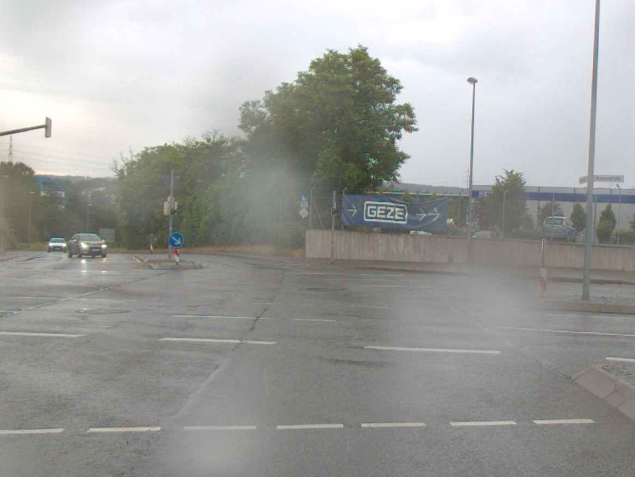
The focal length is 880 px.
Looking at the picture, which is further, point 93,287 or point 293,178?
point 293,178

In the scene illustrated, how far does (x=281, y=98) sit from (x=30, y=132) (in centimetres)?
1571

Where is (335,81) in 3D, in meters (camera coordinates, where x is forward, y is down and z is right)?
(47.09, -8.01, 0.97)

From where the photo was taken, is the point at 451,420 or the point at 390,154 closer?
the point at 451,420

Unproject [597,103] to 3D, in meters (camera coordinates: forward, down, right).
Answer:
(19.35, -2.91, 6.32)

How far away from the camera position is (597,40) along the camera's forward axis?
758 inches

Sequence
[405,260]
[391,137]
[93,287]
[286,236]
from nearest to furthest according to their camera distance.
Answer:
[93,287] → [405,260] → [391,137] → [286,236]

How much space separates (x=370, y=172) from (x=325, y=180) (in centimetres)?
357

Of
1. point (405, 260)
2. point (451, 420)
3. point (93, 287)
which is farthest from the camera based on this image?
point (405, 260)

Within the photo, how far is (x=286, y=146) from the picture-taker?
169ft

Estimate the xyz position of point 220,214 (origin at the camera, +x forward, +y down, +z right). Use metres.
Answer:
(80.37, -2.12, -8.73)

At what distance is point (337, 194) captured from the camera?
4971 centimetres

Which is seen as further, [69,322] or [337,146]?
[337,146]

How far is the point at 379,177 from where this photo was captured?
49075mm

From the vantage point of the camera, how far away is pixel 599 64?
19439 mm

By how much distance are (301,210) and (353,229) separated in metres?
3.74

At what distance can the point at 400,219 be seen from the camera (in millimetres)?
42444

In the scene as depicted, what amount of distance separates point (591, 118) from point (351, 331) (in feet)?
28.9

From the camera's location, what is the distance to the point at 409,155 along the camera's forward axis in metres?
48.5

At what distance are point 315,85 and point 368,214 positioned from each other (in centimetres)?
909

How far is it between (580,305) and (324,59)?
31.9 m

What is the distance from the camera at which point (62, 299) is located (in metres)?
20.4

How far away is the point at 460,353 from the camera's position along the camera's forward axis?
1098 centimetres
